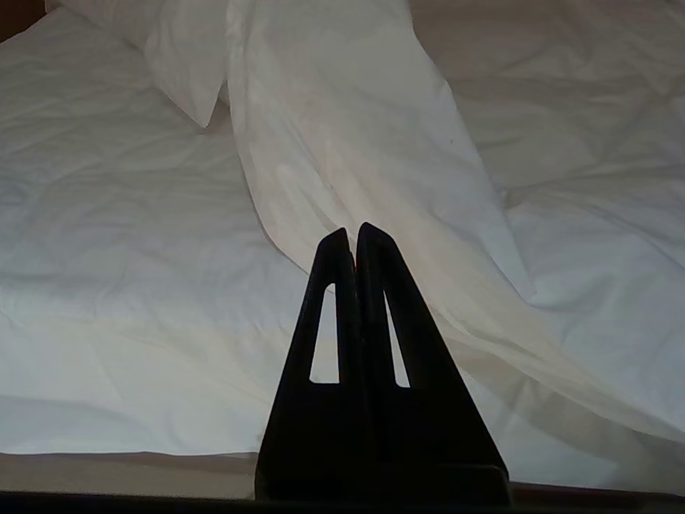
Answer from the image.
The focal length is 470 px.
**What's the depth to the surface at x=50, y=112?
A) 640 mm
B) 1252 mm**
A

**closer to camera: the surface at x=65, y=334 or the surface at x=58, y=81?
A) the surface at x=58, y=81
B) the surface at x=65, y=334**
B

**How far is the surface at x=584, y=427 from where the picture was taken?
A) 219 mm
B) 103 mm
C) 467 mm
D) 48 mm**
C

**Depth comparison between the surface at x=190, y=113 and the surface at x=93, y=202: which is farther?
A) the surface at x=190, y=113
B) the surface at x=93, y=202**
A

**what is distance of the surface at x=116, y=219 to the camera
A) 475 mm
B) 249 mm**
A

